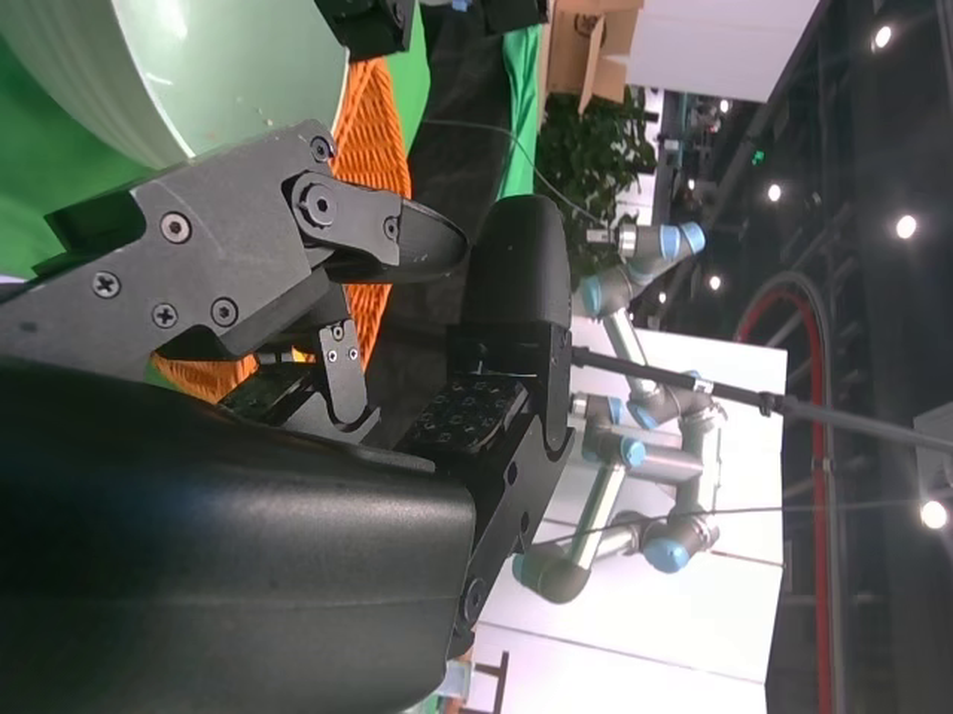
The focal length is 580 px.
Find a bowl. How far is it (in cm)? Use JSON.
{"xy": [173, 81], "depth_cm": 30.3}
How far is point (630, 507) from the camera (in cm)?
183.5
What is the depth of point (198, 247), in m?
0.10
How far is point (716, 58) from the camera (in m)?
2.52
